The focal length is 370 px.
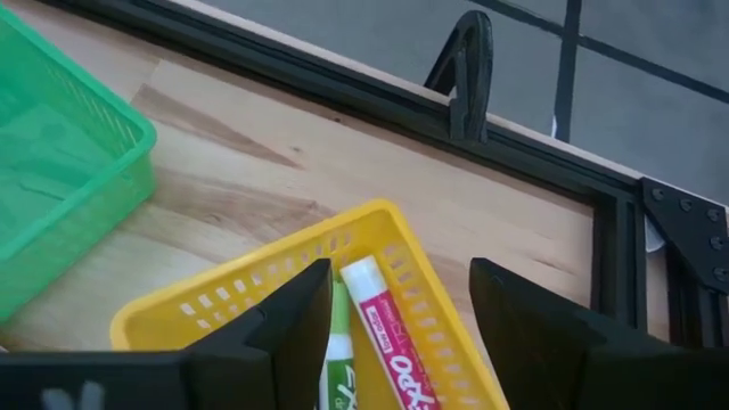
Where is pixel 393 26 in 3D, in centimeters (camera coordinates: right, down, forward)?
(11.0, -71.4, 145.6)

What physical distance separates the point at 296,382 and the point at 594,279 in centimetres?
22.3

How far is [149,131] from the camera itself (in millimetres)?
149

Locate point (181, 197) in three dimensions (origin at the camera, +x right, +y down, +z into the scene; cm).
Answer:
(-10.0, -0.5, 20.0)

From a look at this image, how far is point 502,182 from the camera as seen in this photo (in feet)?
0.800

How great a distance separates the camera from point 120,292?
0.178 metres

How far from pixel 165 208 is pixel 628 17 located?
2.321 m

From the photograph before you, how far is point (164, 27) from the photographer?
0.220m

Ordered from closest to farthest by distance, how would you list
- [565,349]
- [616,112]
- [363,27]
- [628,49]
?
[565,349] → [363,27] → [616,112] → [628,49]

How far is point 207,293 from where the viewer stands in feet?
0.460

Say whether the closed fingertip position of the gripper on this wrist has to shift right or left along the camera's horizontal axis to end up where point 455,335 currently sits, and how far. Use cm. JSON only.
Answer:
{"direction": "right", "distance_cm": 2.5}

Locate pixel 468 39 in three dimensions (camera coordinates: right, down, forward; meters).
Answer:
(0.067, -0.109, 0.238)

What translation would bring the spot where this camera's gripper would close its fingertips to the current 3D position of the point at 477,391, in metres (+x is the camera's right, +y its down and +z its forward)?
(0.034, 0.055, 0.037)

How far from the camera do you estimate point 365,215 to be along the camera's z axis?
6.13 inches

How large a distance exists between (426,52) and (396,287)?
1436 millimetres

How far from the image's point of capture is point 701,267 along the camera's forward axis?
0.731 ft

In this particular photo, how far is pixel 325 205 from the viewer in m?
0.214

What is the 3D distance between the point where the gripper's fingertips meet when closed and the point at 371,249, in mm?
69

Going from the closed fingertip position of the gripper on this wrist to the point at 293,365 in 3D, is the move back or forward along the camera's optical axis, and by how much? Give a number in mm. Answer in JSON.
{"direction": "back", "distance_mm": 41}

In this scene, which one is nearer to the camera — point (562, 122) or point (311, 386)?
point (311, 386)

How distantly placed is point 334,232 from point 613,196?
19.1 centimetres

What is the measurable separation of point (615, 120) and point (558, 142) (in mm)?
1591

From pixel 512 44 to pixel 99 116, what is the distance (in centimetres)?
170.9

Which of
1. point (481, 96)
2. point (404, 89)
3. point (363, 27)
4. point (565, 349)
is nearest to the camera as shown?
point (565, 349)

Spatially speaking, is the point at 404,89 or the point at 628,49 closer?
the point at 404,89

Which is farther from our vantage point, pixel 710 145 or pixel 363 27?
pixel 710 145

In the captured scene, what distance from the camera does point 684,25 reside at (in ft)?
6.125
